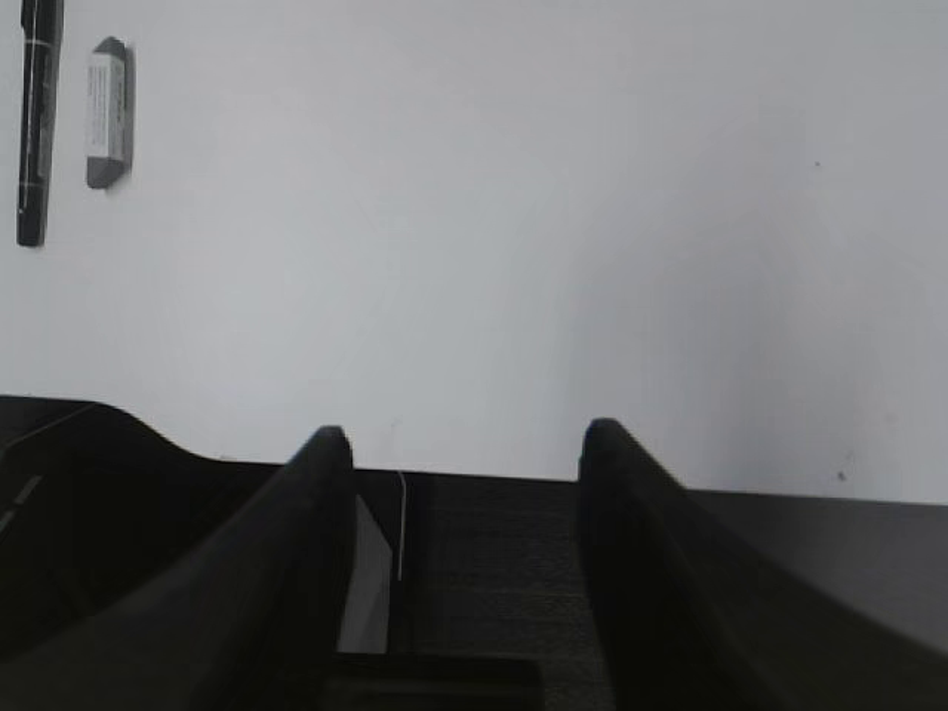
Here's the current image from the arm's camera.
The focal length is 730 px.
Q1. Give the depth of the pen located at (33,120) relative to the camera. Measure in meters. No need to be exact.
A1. approx. 0.32 m

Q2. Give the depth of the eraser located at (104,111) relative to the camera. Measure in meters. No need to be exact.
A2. approx. 0.31 m

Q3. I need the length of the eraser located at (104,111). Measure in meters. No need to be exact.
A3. approx. 0.06 m

